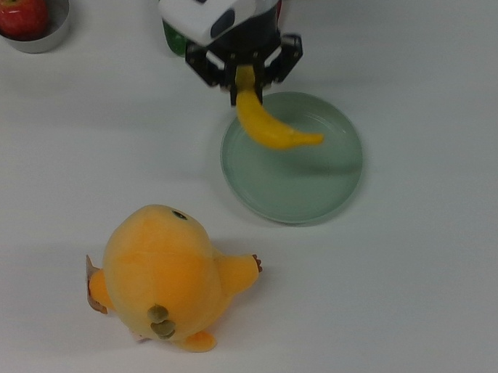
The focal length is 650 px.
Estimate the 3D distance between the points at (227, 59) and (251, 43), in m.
0.05
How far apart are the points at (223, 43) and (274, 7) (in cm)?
6.5
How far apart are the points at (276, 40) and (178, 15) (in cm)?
14.2
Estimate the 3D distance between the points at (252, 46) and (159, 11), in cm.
11.0
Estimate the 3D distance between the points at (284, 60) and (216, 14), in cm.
15.9
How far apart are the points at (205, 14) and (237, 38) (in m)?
0.07
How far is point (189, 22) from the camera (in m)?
0.60
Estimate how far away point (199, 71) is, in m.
0.75
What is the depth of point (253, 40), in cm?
67.3
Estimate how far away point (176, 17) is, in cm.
60.9
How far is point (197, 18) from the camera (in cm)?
60.2
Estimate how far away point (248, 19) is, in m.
0.65
